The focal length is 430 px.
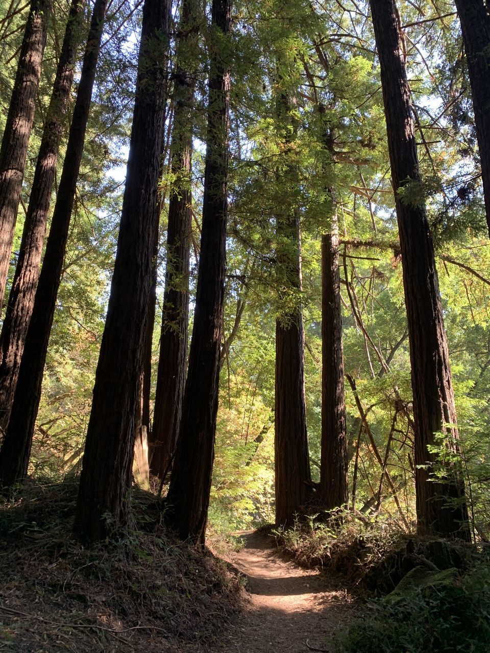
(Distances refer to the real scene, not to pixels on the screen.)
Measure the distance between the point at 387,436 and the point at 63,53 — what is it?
9867 mm

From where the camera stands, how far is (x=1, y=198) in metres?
6.40

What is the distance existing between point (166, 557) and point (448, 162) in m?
7.91

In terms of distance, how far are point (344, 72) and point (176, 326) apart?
5.80m

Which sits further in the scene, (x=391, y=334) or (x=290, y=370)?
(x=391, y=334)

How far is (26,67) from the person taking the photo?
693 centimetres

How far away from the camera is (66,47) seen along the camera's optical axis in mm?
6992

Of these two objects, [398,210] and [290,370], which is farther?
[290,370]

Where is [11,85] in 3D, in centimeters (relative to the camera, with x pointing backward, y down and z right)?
(-902, -506, -489)

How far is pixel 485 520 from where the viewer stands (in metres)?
4.65

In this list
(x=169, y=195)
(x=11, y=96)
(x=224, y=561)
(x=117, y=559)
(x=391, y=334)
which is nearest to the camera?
(x=117, y=559)

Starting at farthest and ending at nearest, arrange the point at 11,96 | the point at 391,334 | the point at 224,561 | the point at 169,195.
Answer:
the point at 391,334
the point at 169,195
the point at 11,96
the point at 224,561

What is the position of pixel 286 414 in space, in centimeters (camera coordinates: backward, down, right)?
(-920, 188, 88)

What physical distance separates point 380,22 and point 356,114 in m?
1.66

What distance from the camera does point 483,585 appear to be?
3201 mm

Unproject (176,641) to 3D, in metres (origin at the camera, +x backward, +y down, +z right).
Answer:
(-3.74, 2.74, -0.60)

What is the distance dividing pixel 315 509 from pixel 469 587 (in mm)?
5344

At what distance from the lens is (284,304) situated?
22.7ft

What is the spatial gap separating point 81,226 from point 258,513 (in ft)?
49.6

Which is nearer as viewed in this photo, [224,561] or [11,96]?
[224,561]

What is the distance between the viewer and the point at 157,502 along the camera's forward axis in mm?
5391

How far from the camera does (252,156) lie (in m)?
8.29

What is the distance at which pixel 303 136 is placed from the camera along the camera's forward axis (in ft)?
24.7
